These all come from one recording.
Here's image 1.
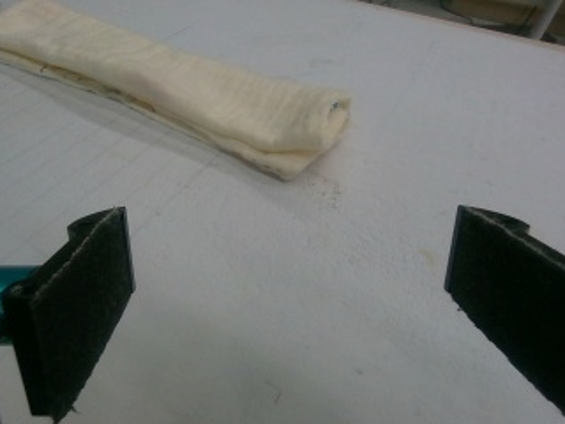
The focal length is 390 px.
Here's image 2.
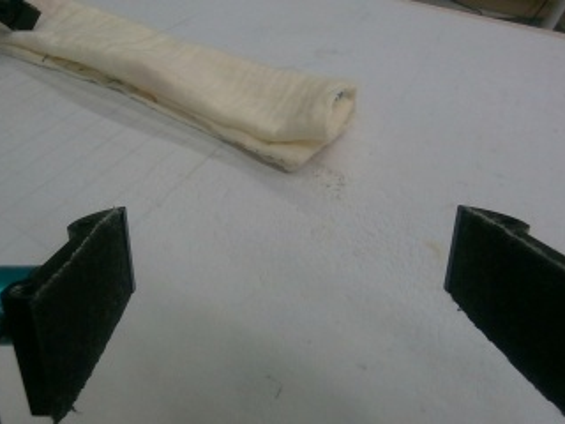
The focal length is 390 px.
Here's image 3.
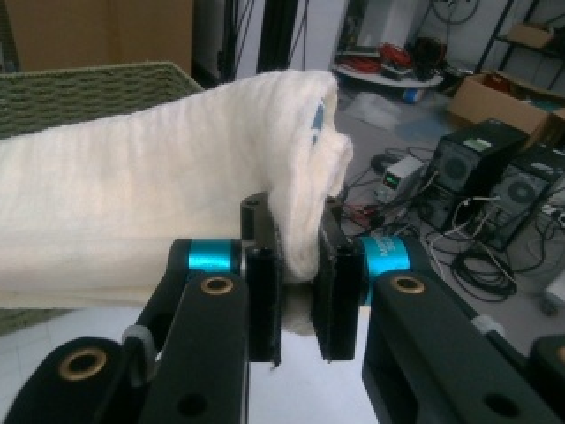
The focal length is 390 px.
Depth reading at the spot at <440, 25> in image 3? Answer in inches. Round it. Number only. 123
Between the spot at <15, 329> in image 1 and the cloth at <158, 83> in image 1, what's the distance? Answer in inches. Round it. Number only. 8
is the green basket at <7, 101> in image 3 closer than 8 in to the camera no
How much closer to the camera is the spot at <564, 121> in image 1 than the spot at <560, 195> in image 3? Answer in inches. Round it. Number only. 69
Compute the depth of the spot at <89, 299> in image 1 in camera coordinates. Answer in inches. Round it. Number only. 3
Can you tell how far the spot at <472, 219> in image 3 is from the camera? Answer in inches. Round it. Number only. 63
